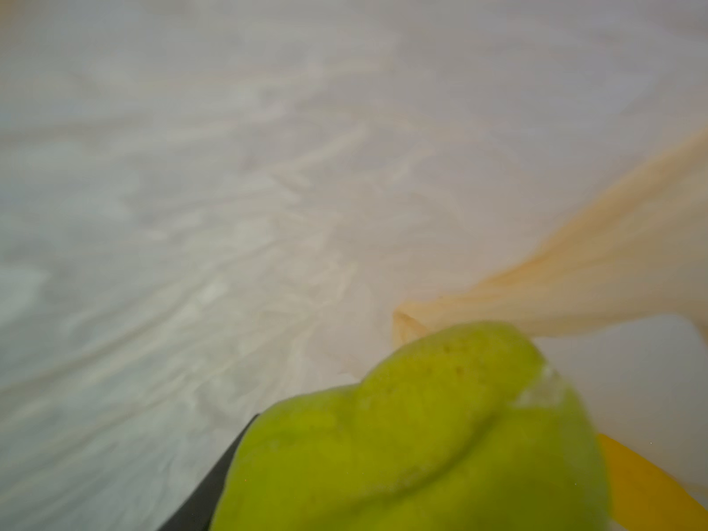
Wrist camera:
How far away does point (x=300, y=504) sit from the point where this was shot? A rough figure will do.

approximately 0.06 m

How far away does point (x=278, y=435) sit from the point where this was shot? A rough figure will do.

approximately 0.07 m

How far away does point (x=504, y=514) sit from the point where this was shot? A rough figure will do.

approximately 0.07 m

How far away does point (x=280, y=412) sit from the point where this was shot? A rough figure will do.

approximately 0.08 m

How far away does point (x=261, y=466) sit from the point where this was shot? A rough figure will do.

approximately 0.07 m

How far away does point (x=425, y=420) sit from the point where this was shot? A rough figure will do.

approximately 0.08 m

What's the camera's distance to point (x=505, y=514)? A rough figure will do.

approximately 0.07 m

